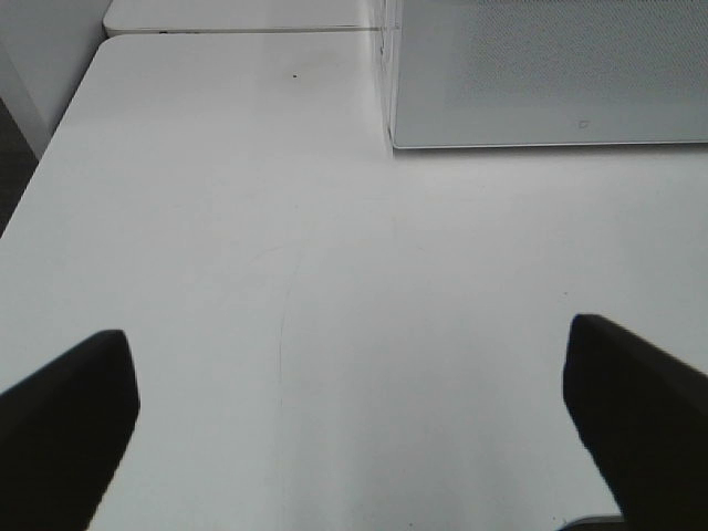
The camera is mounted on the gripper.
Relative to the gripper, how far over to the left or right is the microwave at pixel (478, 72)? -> right by 11.2 cm
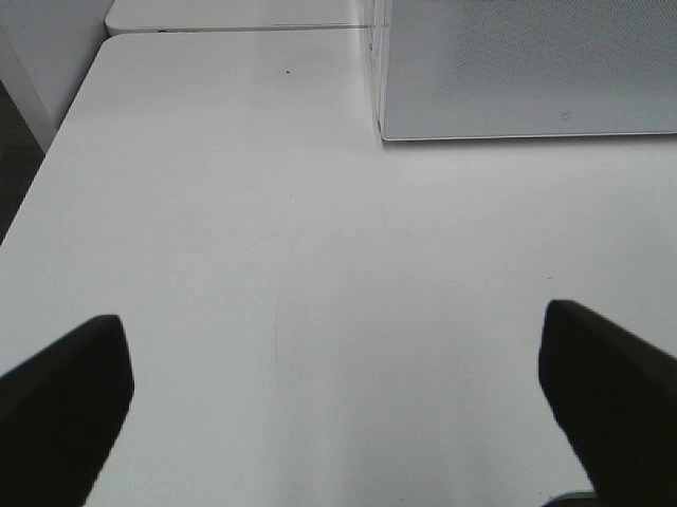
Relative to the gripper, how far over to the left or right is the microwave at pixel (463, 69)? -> right by 11.8 cm
